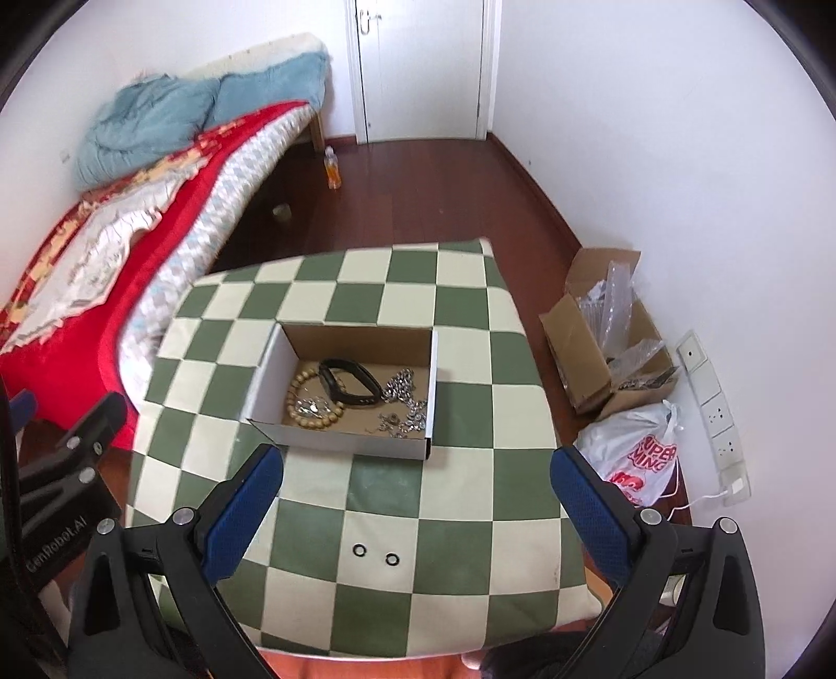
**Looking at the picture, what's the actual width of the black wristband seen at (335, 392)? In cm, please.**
About 6.9 centimetres.

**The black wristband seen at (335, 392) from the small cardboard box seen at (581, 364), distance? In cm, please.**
About 64.5 centimetres.

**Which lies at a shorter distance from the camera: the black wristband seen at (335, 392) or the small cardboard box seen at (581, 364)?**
The closer one is the black wristband.

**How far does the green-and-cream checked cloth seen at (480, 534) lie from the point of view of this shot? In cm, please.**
Estimated at 28.9 centimetres.

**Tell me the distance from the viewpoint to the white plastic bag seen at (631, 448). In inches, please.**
Roughly 23.8 inches from the viewpoint.

